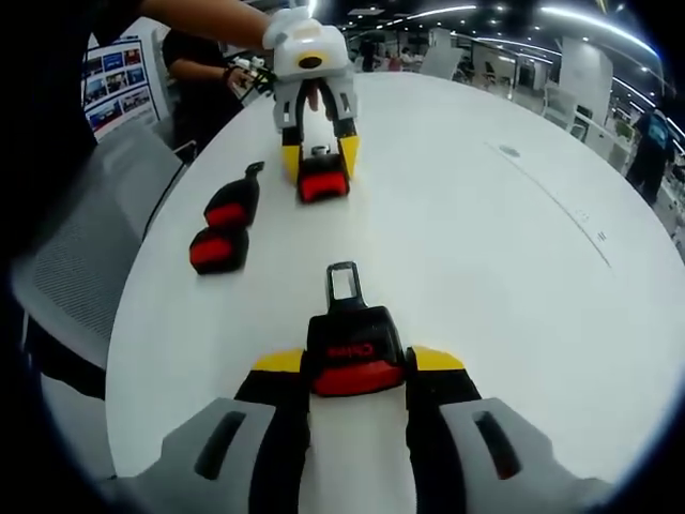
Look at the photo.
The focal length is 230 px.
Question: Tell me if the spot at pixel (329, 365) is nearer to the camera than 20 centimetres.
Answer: yes

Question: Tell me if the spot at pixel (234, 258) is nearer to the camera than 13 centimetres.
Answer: no

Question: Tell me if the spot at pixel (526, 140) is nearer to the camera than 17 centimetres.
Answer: no

